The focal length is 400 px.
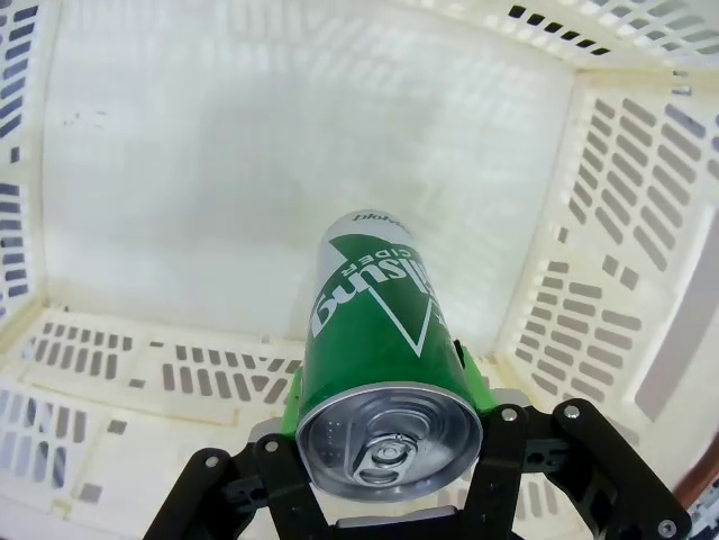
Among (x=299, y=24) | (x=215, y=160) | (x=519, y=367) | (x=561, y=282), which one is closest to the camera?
(x=299, y=24)

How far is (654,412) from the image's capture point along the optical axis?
15.3 centimetres

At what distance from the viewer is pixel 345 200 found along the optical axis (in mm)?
251

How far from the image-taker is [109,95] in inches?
7.81

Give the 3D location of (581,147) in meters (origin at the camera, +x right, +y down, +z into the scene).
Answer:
(0.145, -0.095, 0.238)

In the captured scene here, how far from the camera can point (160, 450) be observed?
170 mm

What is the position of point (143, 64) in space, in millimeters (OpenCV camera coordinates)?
(-136, -136, 195)

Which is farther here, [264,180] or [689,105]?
[264,180]

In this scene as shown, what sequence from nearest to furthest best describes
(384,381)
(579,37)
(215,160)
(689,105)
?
(384,381)
(689,105)
(579,37)
(215,160)

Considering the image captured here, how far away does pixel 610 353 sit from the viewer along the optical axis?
193 millimetres

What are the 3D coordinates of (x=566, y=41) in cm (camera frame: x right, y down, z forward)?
(11.4, -14.0, 18.2)

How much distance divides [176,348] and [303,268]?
10.2 cm

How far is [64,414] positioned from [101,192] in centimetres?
14.3

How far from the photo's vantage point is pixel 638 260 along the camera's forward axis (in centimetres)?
18.1

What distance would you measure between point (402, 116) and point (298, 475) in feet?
0.69

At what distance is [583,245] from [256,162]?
0.21 m

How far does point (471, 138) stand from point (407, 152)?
0.04 m

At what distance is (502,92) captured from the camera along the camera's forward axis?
23.2 cm

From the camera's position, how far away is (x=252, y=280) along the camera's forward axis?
0.869 ft

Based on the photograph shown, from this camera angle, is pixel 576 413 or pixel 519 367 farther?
pixel 519 367

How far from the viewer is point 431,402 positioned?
0.345 feet

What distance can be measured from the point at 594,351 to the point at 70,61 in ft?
1.22

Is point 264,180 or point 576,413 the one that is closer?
point 576,413
